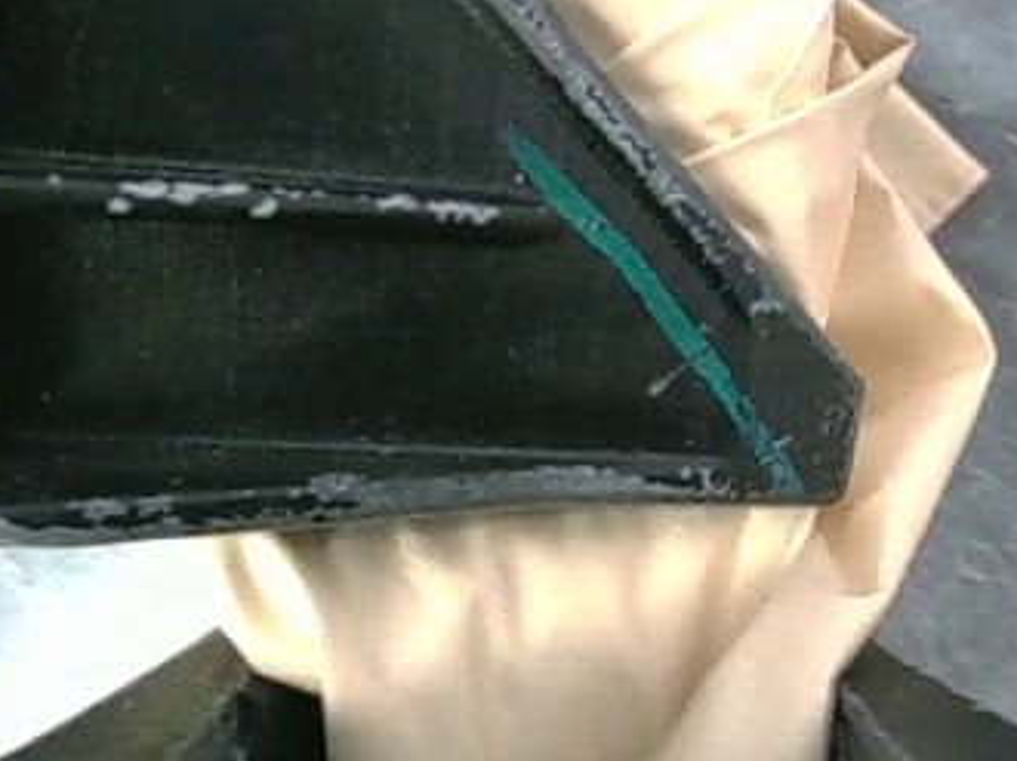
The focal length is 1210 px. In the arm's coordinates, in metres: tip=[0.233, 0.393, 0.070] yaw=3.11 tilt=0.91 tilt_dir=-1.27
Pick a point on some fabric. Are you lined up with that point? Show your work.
Fabric: at (580, 700)
Spot straight below the gripper: (664, 512)
Gap right in the image ≈ 0.020 m, ignoring height (the point only appears left of the landing spot because of the viewpoint)
Gap up in the image ≈ -0.005 m
Image right, in the arm's axes = (cos(yaw), sin(yaw)) = (cos(3.11), sin(3.11)) = (-1.000, 0.032)
Image up, in the arm's axes = (-sin(yaw), cos(yaw)) = (-0.032, -1.000)
Move = gap right × image right + gap up × image up = 0.020 × (-1.000, 0.032) + (-0.005) × (-0.032, -1.000) = (-0.020, 0.006) m
New position = tip + move = (0.233, 0.393) + (-0.020, 0.006) = (0.213, 0.399) m
Length of the move = √((-0.020)² + 0.006²) = 0.021 m
Lined up (within 0.02 m)? 0.021 ≥ 0.02, so no
